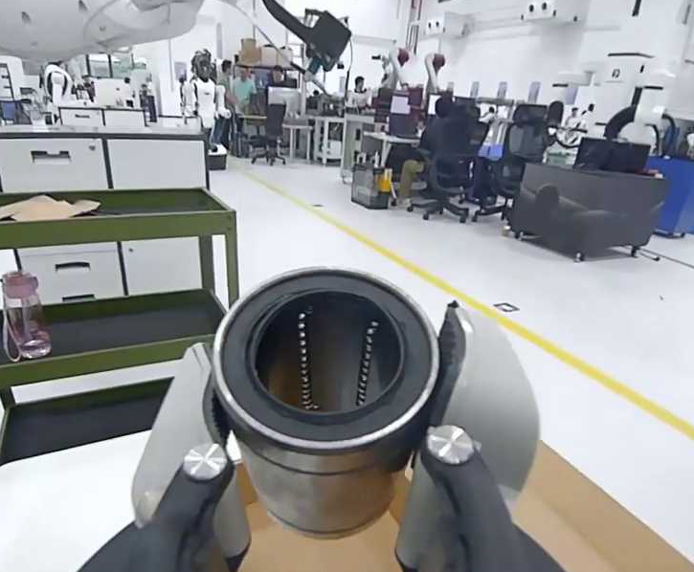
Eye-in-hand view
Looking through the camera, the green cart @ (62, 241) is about 0.9m away.
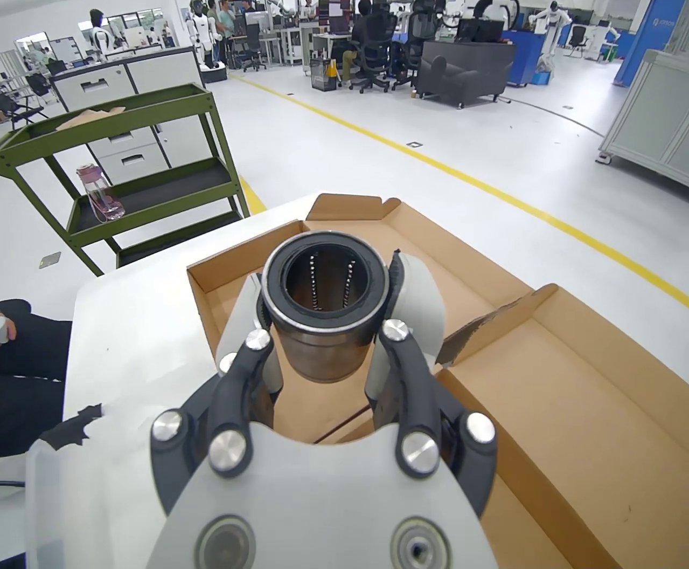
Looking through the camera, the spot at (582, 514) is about 0.2m away.
